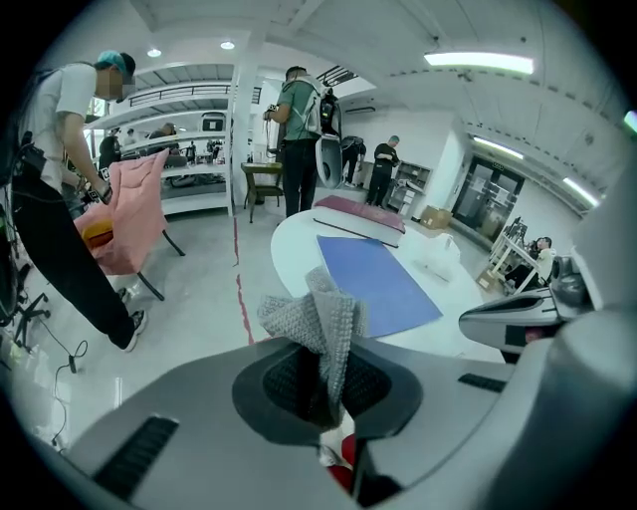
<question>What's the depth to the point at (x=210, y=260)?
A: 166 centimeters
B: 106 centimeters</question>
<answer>B</answer>
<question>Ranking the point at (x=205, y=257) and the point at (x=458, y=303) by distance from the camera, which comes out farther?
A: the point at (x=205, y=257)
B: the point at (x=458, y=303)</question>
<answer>A</answer>
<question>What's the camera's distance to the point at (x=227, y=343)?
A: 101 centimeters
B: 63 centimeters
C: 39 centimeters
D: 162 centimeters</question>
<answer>B</answer>
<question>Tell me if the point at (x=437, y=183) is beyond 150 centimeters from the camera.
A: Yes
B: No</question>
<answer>A</answer>
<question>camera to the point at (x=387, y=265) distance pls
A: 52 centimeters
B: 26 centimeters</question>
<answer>B</answer>
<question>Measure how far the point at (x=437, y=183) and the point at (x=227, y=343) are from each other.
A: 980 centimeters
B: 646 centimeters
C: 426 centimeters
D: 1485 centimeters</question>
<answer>C</answer>
